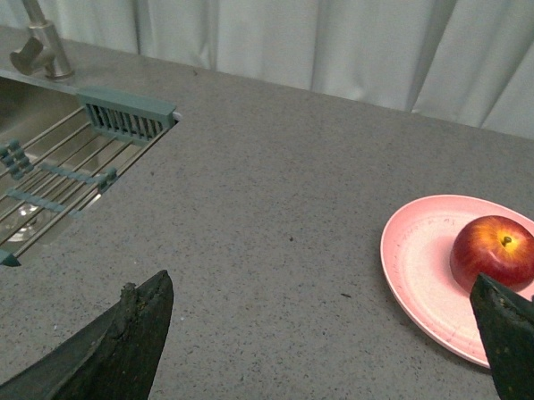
Prompt: Once the photo is flipped left to right, which side of the frame holds the apple, left or right?
Response: Left

Prompt: Suppose the photo fades out column by column, beginning on the right. Is the apple gone before the middle of the picture?
Response: Yes

